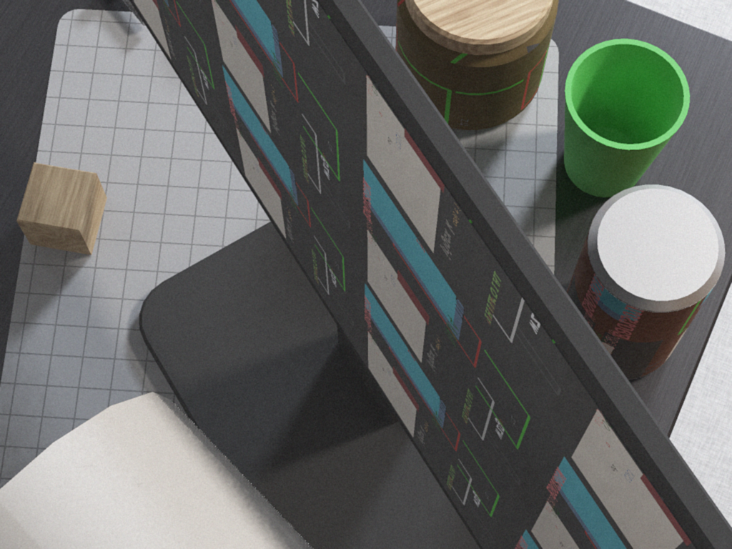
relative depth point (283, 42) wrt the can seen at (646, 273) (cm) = -20.1
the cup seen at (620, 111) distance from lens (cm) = 83.4
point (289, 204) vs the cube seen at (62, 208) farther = cube seen at (62, 208)
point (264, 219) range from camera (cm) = 83.5
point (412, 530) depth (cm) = 76.1
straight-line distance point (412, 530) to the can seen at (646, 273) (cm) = 18.6
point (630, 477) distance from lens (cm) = 38.7
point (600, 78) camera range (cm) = 80.5
